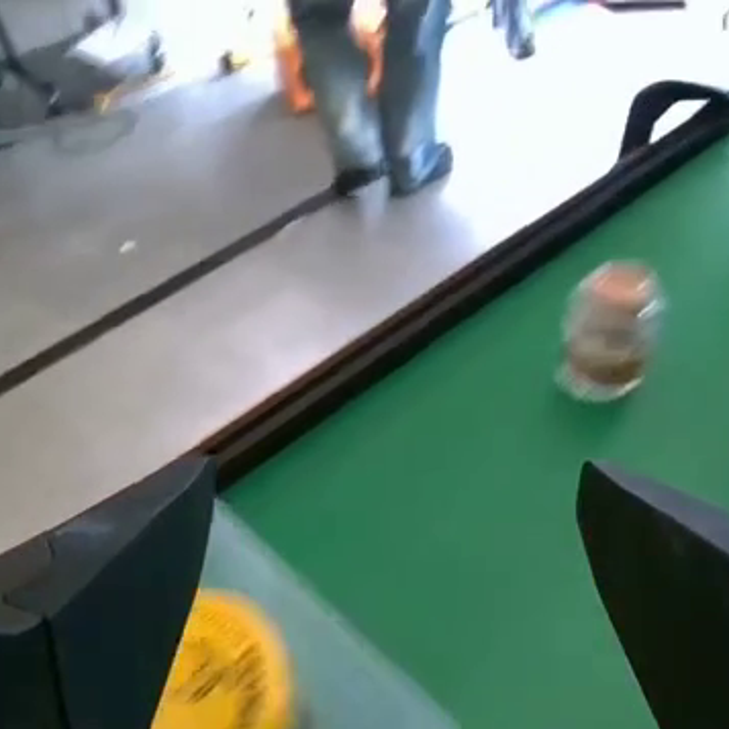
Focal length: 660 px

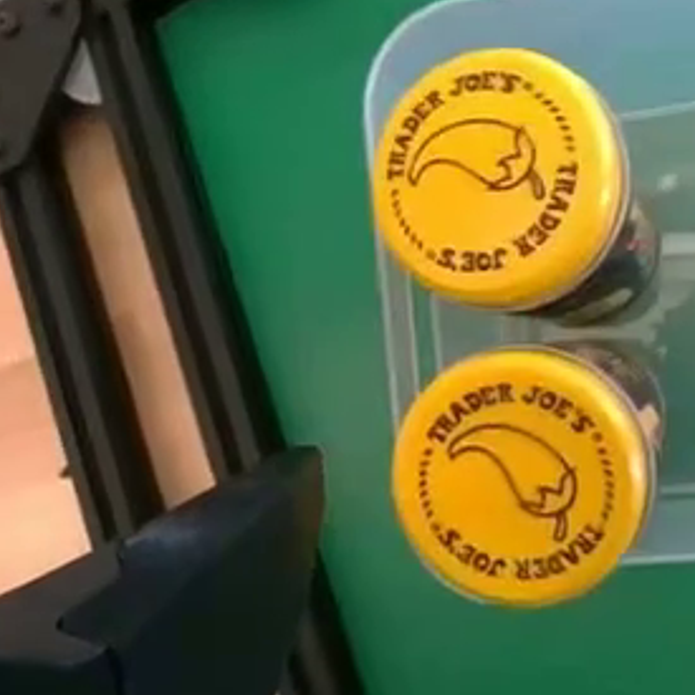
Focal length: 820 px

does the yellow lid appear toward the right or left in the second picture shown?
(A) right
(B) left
A
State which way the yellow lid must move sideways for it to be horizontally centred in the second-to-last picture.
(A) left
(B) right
B
